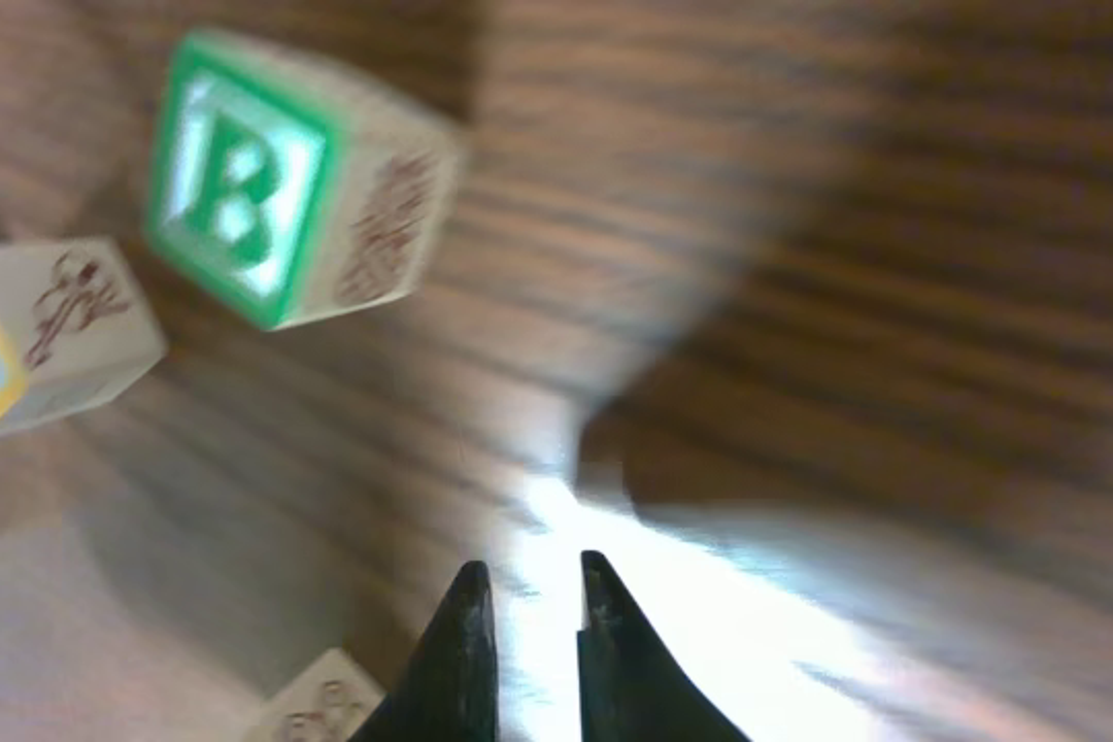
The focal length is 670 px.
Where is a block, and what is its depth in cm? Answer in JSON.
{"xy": [306, 163], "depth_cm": 8.2}
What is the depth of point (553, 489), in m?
0.112
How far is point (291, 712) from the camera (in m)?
0.145
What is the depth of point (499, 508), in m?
0.118
